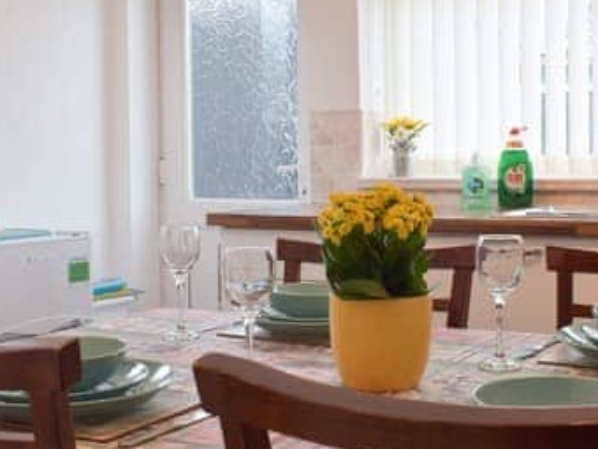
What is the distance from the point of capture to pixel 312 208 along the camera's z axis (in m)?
3.46

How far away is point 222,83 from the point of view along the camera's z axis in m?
4.21

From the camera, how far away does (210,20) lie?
13.9ft

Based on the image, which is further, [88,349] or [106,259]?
[106,259]

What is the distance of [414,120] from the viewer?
361cm

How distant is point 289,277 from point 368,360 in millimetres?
963

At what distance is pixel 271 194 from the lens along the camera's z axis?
13.4ft

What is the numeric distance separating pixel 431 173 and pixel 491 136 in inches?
10.6

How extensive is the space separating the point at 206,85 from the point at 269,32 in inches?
15.2

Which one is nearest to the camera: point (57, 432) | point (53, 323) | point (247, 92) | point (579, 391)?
point (57, 432)

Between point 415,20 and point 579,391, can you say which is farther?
point 415,20

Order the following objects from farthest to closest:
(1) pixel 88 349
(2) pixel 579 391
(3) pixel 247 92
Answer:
(3) pixel 247 92, (1) pixel 88 349, (2) pixel 579 391

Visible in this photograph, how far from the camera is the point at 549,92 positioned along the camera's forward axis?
11.2 feet

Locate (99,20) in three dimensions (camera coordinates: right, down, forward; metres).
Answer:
(-0.83, -0.85, 4.18)

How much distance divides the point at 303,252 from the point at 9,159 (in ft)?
6.59

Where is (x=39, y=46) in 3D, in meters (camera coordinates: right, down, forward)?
(-1.00, -0.69, 3.91)

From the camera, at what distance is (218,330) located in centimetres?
176

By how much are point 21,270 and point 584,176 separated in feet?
6.28

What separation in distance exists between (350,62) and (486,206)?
2.54 feet

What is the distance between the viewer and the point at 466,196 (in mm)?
3442

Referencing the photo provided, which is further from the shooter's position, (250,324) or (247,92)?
(247,92)

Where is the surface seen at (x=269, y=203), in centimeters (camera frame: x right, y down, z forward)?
(-12, -9, 408)

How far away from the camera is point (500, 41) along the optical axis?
11.4 feet
